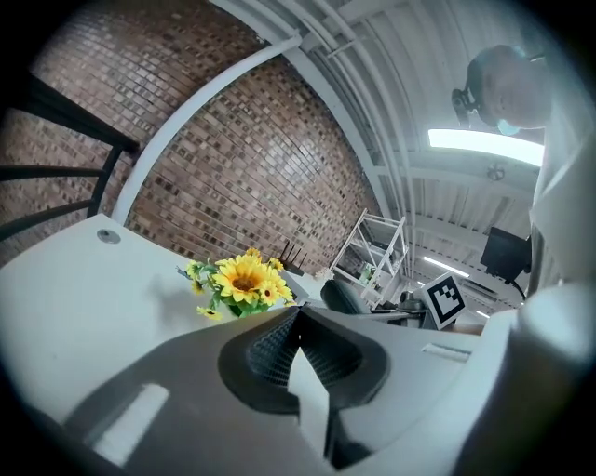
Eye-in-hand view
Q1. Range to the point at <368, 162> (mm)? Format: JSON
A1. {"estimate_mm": 1748}

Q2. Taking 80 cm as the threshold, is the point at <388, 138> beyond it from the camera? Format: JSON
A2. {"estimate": true}

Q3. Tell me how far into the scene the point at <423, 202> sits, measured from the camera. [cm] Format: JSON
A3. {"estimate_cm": 218}

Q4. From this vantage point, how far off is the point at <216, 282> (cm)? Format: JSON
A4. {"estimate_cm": 18}

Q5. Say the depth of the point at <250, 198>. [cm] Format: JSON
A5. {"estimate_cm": 106}

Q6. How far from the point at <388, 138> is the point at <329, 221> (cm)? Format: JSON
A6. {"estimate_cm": 124}

